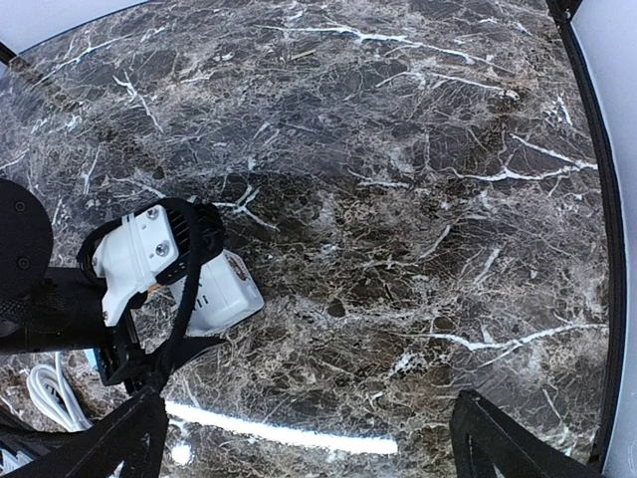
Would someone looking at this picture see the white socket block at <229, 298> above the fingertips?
Yes.
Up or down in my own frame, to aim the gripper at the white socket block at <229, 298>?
In the gripper's own frame, pointing straight at the white socket block at <229, 298> requires the gripper to move down.
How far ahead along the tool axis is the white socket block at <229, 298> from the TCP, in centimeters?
The white socket block at <229, 298> is 15.4 cm ahead.
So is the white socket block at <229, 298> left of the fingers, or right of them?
Left, I think.
